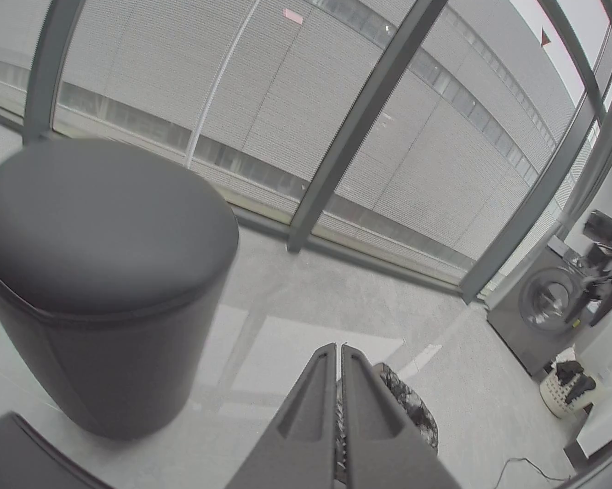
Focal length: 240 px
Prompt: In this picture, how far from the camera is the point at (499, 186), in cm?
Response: 122.6 cm

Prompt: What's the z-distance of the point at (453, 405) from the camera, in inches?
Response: 29.1 in

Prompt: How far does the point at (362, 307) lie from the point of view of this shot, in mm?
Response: 1057 mm

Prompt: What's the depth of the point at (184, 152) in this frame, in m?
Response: 0.990 m

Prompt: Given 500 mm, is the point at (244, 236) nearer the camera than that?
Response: no

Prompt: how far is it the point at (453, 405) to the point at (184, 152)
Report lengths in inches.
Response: 61.7 in

